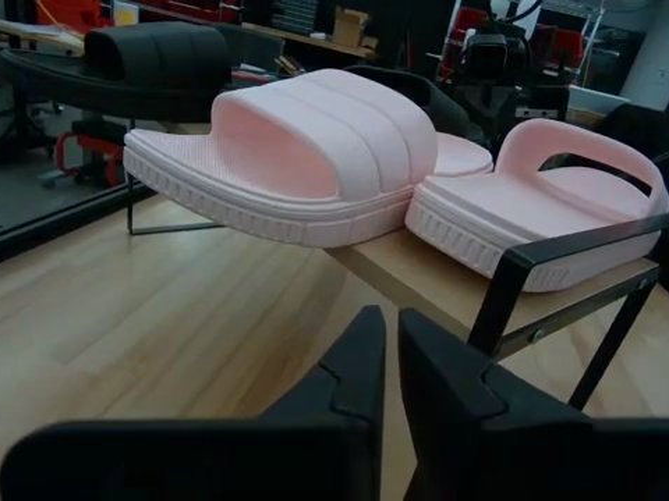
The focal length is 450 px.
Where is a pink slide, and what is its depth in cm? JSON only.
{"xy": [478, 215], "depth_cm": 18.1}
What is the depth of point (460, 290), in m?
0.19
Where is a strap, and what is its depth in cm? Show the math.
Location: (324, 132)
Opposite edges: (226, 93), (380, 183)
Span in the image = √((380 - 226)² + (183 - 93)²) = 178 px
Physical span ≈ 8.1 cm
Depth = focal length · physical span / span in the image = 450 · 8.1 / 178 = 20.5 cm
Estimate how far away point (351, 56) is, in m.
4.29
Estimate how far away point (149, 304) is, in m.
0.37
